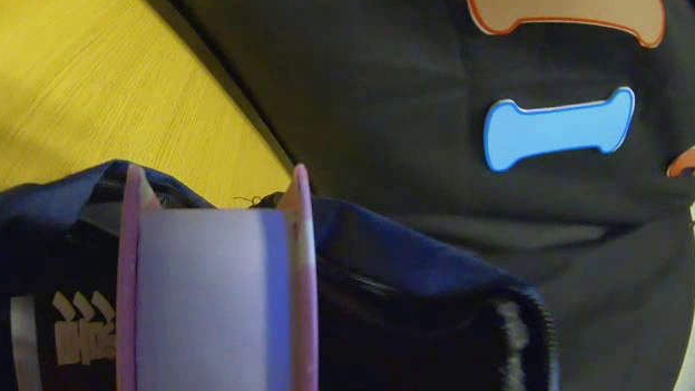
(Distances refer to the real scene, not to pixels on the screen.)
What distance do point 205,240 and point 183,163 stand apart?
29.7cm

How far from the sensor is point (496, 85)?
31.7 cm

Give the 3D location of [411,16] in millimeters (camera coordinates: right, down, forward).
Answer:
(77, -192, 304)

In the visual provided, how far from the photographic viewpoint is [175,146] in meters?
0.332

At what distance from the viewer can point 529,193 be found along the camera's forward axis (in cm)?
36.5

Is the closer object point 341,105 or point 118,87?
point 118,87

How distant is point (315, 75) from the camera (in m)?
0.374

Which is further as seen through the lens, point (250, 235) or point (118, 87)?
point (118, 87)

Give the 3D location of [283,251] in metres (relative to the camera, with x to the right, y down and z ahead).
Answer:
(-0.016, 0.016, 0.087)

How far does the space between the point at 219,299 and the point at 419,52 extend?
0.324m

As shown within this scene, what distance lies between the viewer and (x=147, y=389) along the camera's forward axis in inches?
2.48

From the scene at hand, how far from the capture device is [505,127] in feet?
1.106

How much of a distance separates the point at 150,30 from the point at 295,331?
1.275ft

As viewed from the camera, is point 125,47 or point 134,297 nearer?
point 134,297

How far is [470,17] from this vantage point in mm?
293

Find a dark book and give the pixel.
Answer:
[68, 335]

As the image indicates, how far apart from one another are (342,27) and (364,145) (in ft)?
0.479

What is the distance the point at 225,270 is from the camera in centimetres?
8.1
